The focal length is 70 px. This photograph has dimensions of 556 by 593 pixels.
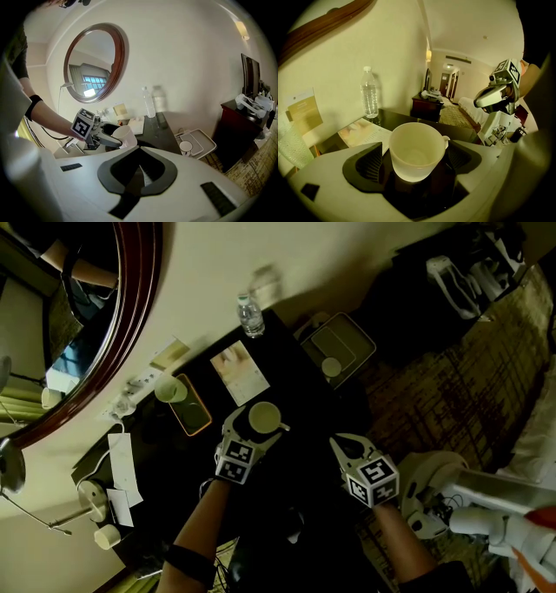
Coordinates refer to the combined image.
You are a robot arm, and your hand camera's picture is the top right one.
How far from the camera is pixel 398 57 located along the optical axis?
0.460m

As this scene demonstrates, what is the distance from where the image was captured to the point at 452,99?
139.31 inches

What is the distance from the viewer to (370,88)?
23.5 centimetres

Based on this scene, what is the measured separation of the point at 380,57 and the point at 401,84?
1.130 ft

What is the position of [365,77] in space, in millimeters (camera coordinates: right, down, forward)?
(-198, -131, 212)

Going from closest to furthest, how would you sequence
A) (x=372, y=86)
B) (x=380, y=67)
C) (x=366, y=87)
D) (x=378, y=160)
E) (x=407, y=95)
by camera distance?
(x=378, y=160) → (x=366, y=87) → (x=372, y=86) → (x=380, y=67) → (x=407, y=95)

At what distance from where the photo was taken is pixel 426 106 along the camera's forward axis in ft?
3.343

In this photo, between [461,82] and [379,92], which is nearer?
[379,92]

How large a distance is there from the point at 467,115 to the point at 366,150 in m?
2.553

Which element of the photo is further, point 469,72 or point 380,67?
point 469,72

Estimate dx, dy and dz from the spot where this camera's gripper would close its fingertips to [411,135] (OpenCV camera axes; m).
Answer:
(-0.014, -0.007, 0.004)

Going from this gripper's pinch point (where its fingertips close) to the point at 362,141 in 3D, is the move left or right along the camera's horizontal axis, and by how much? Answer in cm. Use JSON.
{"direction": "left", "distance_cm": 15.5}

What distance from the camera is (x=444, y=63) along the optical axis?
9.849 ft

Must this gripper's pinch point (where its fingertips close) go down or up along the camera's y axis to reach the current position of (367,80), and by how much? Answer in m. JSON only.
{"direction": "up", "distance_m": 0.174}

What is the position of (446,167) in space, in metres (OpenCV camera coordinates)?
(0.077, 0.140, 0.120)

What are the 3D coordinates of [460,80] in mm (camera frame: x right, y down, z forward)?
(2506, -1655, 3011)

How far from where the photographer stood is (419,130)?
11.5 cm

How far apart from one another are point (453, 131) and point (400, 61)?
2.160 ft

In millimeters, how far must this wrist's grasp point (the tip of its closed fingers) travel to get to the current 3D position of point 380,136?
136

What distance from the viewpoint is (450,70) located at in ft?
11.031

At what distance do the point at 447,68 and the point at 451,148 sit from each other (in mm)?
4516

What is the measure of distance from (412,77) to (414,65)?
0.602 ft

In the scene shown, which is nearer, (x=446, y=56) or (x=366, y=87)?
(x=366, y=87)

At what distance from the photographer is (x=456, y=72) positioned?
10.348 feet

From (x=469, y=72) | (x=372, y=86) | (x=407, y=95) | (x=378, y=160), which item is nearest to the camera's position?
(x=378, y=160)

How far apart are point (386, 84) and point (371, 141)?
381 mm

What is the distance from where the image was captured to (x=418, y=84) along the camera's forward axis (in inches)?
50.75
